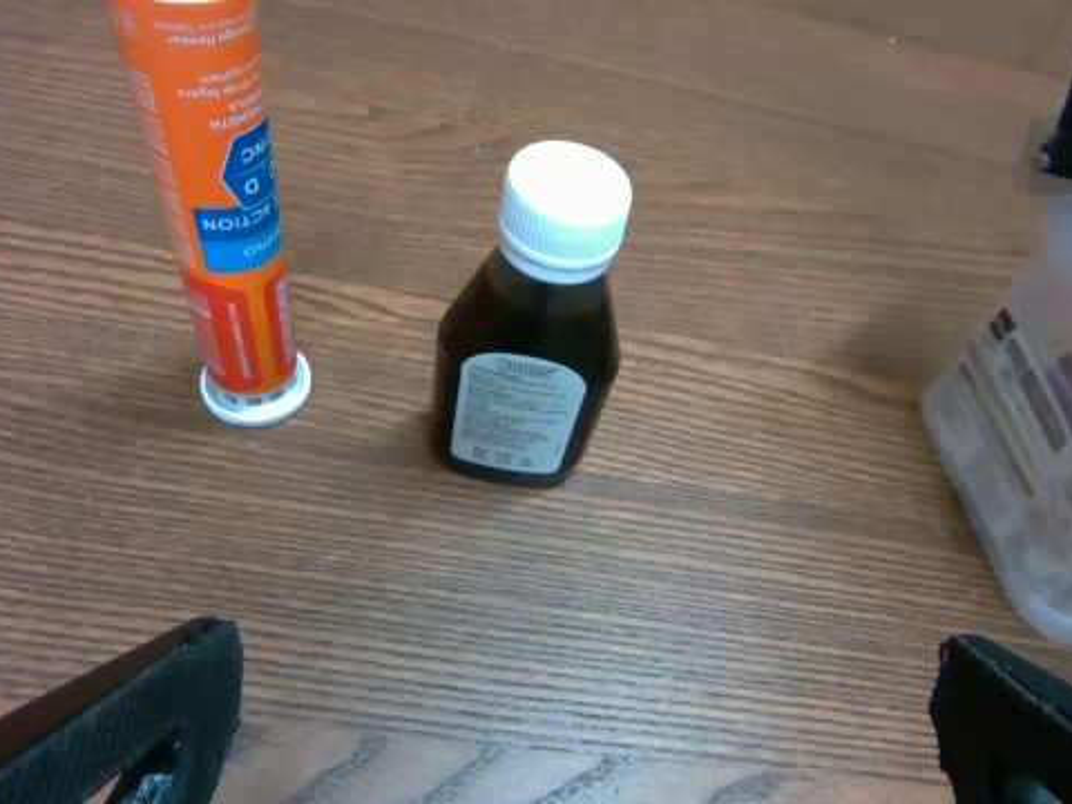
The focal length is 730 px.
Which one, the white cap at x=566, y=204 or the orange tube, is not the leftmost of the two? the white cap
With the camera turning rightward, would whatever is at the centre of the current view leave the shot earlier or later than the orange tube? later
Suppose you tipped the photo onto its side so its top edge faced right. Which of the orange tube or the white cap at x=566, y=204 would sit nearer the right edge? the orange tube
